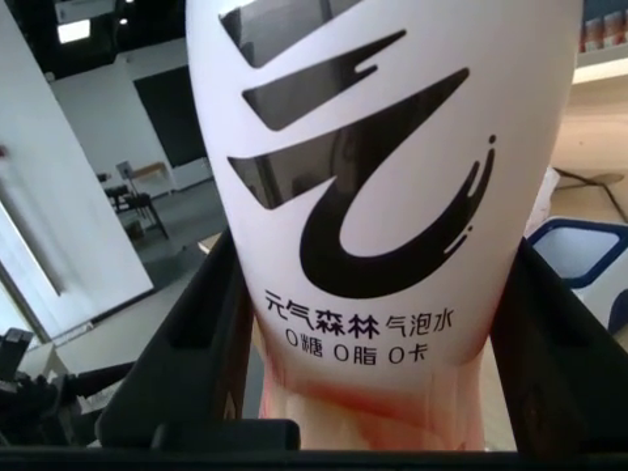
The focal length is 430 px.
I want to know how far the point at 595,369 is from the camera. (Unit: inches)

2.8 in

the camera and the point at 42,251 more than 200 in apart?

no

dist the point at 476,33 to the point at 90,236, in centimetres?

351.3 cm

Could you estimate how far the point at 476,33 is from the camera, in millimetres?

57 mm

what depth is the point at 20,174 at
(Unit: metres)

2.936 m

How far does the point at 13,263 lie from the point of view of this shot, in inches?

116.5 in

